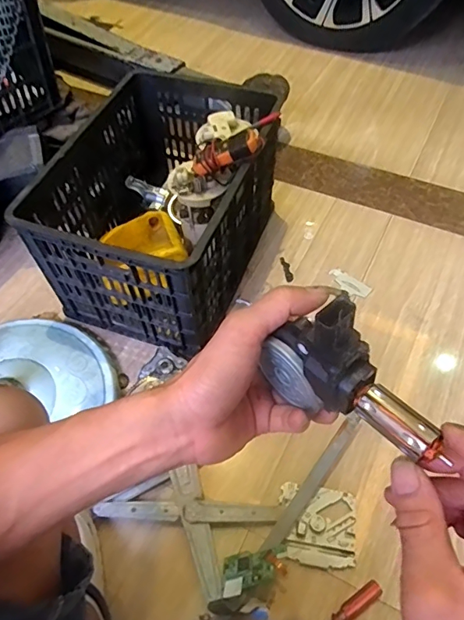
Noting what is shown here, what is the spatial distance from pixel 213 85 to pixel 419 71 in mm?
834

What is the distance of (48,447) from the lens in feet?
0.917

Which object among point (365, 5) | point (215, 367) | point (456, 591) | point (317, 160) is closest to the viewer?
point (456, 591)

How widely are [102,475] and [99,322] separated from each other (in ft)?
2.261

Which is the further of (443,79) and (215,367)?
(443,79)

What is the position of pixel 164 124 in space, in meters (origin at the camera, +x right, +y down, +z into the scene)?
(-0.154, -0.422, 1.072)

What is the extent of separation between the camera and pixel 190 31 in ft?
5.600

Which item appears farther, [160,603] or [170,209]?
[170,209]

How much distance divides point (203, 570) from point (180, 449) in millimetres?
489

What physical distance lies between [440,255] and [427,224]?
9.6 centimetres

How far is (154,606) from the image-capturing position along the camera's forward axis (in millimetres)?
663

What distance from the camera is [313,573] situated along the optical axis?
0.672m

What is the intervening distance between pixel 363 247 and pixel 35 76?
795mm

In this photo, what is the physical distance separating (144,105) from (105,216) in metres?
0.256

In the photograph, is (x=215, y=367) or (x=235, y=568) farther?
(x=235, y=568)

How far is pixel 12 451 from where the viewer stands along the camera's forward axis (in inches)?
11.16

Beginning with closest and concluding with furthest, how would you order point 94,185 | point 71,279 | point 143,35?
point 71,279
point 94,185
point 143,35

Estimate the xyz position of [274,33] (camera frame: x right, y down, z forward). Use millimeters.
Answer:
(148, -960, 1657)

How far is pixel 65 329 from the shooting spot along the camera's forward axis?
3.021 ft

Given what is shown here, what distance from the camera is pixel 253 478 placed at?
2.543 feet

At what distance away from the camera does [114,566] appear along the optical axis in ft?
2.258

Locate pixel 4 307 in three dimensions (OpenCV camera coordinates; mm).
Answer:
(-500, -5, 998)

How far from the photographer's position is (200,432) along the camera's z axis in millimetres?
284
